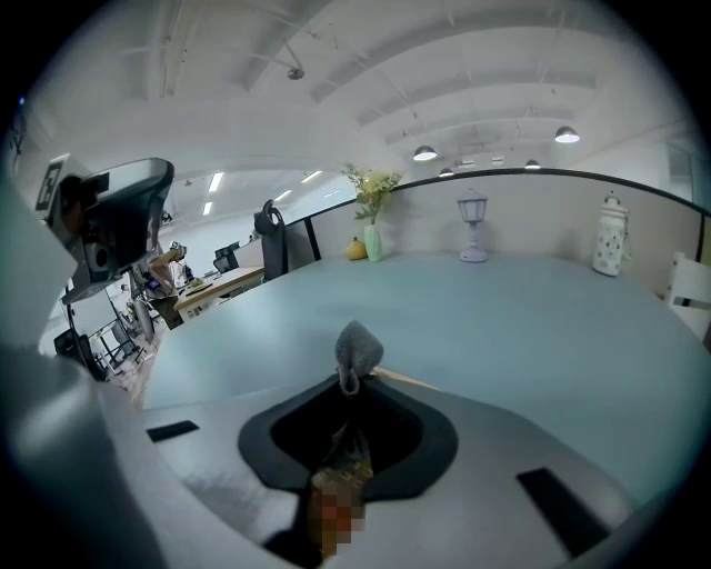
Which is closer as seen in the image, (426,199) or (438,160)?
(426,199)

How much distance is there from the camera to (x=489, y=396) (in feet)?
0.349

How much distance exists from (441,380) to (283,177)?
5891mm

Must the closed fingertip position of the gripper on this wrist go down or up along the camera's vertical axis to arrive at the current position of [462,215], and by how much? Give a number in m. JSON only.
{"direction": "up", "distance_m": 0.247}

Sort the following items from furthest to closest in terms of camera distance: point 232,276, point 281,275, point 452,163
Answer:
point 452,163 → point 232,276 → point 281,275

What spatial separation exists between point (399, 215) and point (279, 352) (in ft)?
1.898

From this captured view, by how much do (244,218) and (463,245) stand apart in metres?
6.537

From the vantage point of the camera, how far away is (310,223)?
88.3 cm

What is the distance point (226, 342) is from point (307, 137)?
12.108 ft

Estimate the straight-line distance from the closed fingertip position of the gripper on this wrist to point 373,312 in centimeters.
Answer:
17.9

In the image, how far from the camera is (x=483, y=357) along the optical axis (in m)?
0.145

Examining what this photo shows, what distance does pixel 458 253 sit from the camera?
0.473 metres

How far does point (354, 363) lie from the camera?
3.97 inches

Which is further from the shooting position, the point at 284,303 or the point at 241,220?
the point at 241,220

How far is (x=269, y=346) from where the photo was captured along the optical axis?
0.250 metres

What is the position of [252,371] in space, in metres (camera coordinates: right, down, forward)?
(-0.143, 0.115, 0.198)

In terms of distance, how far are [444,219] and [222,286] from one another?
1358 mm

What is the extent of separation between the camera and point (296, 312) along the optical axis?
1.132 ft

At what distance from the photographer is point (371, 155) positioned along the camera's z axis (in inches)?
144.74

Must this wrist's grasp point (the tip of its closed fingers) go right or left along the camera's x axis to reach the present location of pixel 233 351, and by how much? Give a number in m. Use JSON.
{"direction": "left", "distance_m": 0.210}

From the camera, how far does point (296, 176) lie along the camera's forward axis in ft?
14.342

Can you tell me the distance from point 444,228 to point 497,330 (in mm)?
434

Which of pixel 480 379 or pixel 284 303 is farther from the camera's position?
pixel 284 303

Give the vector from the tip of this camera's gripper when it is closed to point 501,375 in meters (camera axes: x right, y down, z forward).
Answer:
(0.147, 0.029, 0.012)

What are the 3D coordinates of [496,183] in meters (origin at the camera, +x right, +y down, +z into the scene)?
(0.404, -0.303, 0.348)

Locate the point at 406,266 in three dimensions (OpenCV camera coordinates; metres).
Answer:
(0.146, -0.067, 0.468)

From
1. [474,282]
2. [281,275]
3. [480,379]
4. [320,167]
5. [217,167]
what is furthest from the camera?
[320,167]
